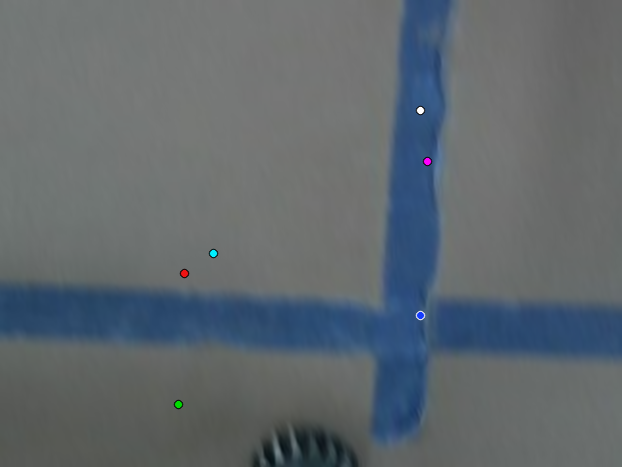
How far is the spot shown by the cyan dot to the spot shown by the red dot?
Around 0.6 cm.

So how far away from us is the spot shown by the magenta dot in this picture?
Around 16.5 cm.

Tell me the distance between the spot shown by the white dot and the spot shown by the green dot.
Around 7.0 cm.

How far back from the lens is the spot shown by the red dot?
Around 16.3 cm.

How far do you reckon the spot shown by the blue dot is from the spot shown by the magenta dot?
Around 2.8 cm.

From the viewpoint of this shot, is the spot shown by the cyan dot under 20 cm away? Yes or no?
Yes.

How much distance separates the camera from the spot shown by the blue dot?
Around 16.8 cm.

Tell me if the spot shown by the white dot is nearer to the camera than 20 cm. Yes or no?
Yes.

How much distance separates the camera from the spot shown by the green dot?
Around 16.5 cm.

